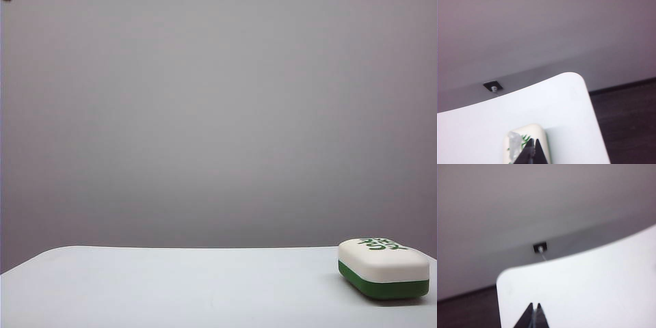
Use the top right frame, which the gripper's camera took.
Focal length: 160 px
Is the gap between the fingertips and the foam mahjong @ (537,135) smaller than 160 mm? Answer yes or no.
No.

